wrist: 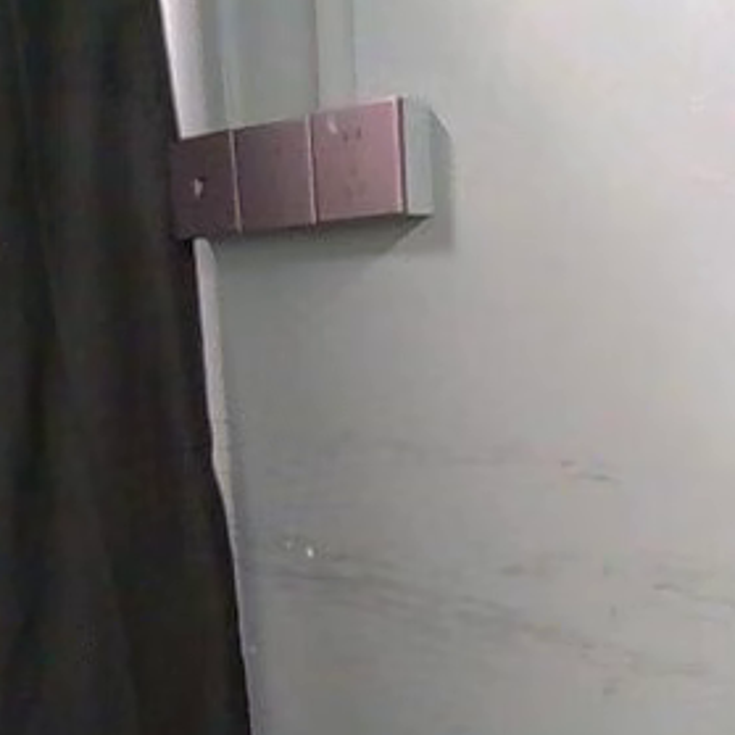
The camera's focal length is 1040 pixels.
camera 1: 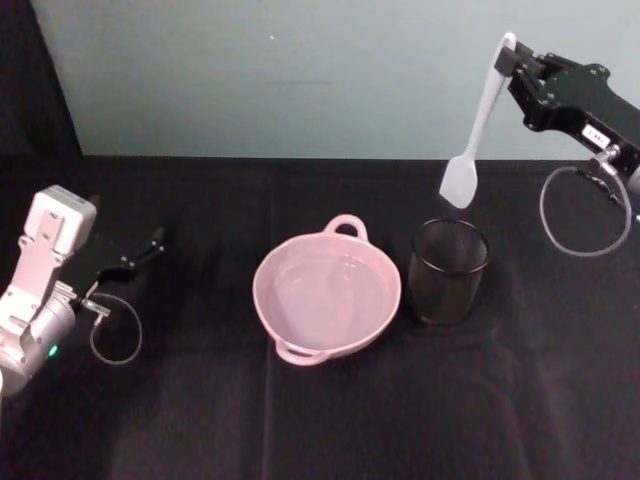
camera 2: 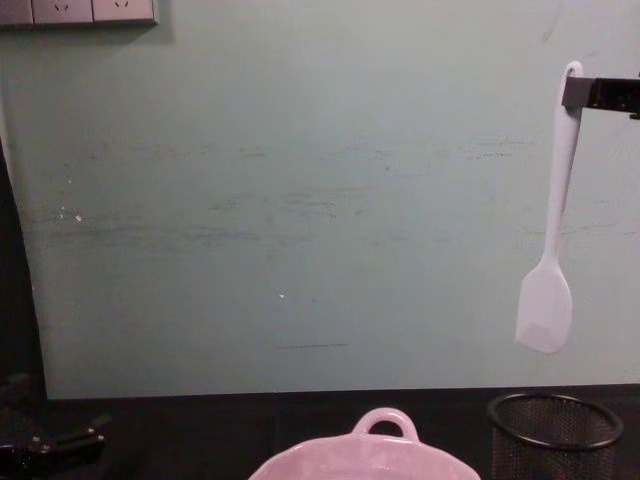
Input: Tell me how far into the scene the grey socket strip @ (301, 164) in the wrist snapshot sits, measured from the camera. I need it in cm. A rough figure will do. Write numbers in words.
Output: eighty-five centimetres
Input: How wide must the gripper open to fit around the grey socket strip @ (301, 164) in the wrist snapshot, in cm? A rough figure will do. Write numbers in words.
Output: eight centimetres
